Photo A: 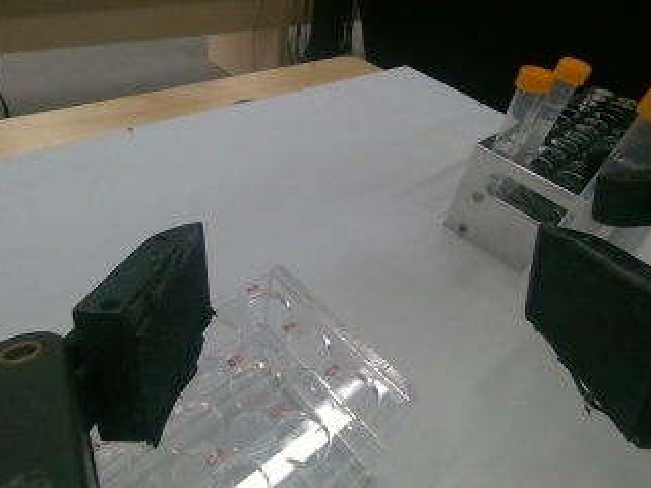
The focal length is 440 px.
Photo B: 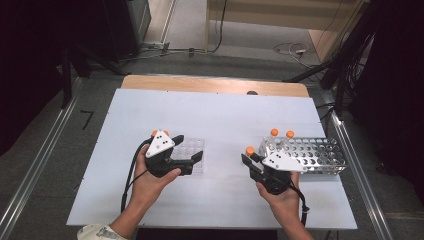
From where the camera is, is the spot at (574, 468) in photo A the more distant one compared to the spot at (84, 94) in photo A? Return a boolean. False
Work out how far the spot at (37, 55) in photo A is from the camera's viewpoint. About 203.2 cm.
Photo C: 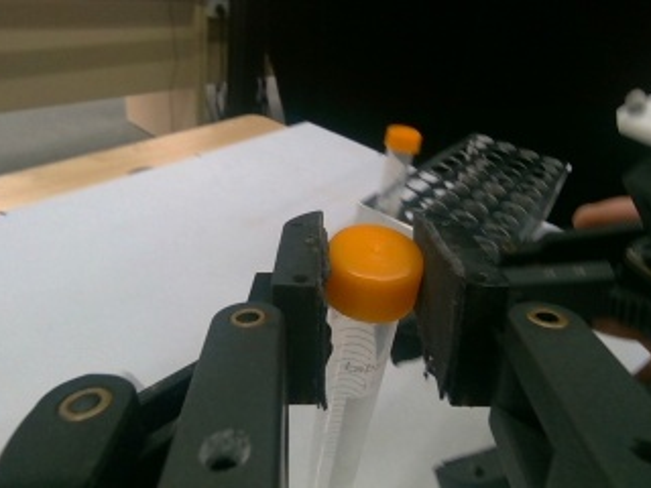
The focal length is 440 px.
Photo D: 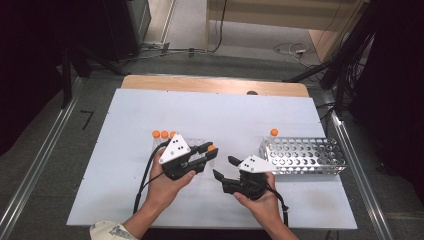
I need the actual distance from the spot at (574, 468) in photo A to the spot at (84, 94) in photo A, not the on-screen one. About 209.2 cm.
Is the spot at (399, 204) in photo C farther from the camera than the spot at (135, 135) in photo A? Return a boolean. False
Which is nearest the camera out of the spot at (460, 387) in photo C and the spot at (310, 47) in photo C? The spot at (460, 387) in photo C.
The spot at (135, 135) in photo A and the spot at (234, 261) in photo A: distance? About 17.9 cm.
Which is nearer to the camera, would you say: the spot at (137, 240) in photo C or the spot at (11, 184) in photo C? The spot at (137, 240) in photo C.
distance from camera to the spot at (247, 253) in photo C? About 36.6 cm.
